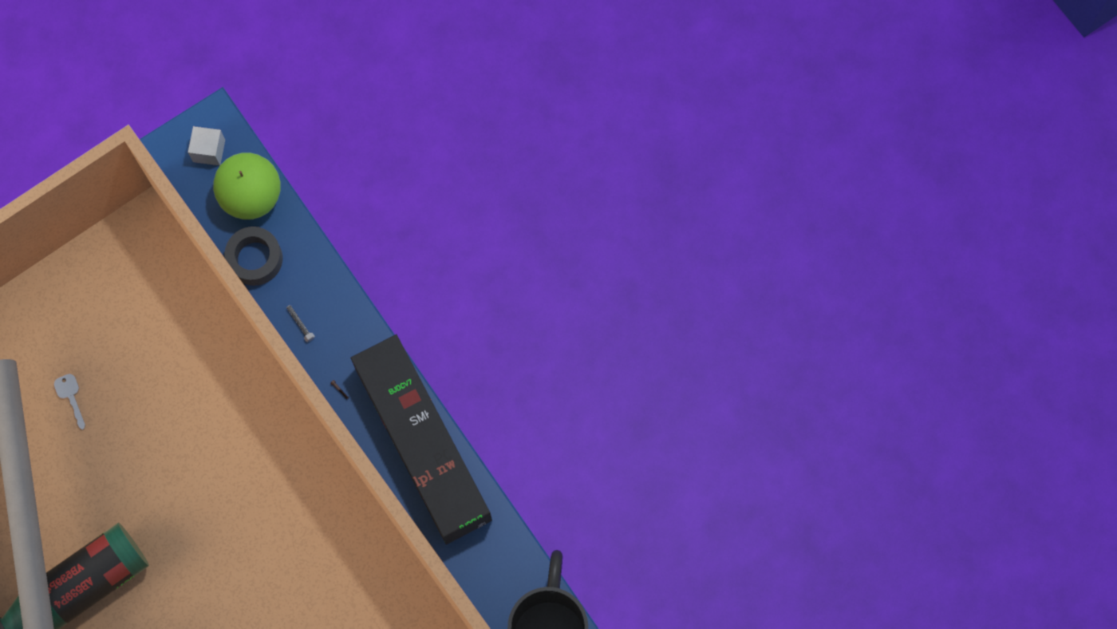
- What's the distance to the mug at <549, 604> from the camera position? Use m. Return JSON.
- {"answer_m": 1.73}
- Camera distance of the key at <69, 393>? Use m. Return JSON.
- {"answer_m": 1.78}
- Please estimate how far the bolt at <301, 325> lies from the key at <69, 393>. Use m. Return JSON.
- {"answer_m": 0.21}
